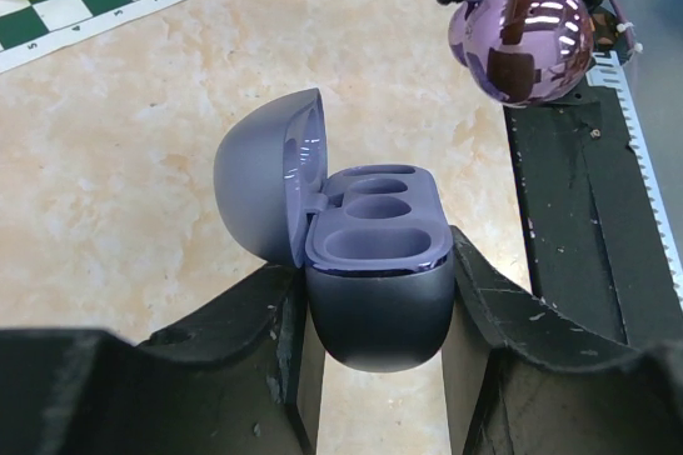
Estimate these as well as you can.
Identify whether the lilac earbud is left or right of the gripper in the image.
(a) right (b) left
a
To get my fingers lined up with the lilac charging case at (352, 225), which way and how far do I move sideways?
left by 0.5 cm
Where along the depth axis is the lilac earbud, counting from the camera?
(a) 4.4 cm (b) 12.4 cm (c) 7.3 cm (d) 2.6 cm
c
